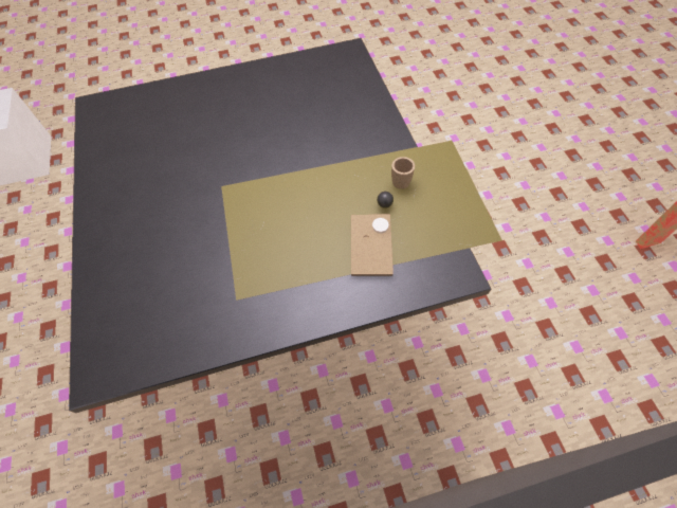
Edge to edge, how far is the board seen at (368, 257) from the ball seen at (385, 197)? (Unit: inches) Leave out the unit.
0.7
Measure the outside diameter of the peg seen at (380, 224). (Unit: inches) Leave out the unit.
1.4
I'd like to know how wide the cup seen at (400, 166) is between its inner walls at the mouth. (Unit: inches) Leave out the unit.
1.8
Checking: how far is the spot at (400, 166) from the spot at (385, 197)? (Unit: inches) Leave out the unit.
4.1
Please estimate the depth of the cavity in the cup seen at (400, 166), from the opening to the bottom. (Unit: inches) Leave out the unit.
2.2
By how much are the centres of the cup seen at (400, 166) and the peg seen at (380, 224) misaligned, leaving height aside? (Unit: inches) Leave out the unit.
5.9
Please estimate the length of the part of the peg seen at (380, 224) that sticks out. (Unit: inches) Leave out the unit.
0.4
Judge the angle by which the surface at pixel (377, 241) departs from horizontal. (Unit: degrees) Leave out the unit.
0
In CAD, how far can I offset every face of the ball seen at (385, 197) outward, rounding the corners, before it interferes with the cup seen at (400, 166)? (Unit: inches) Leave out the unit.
1.4
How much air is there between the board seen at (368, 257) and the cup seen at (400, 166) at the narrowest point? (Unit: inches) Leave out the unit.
3.3
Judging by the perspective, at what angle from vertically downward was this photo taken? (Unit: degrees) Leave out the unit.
30
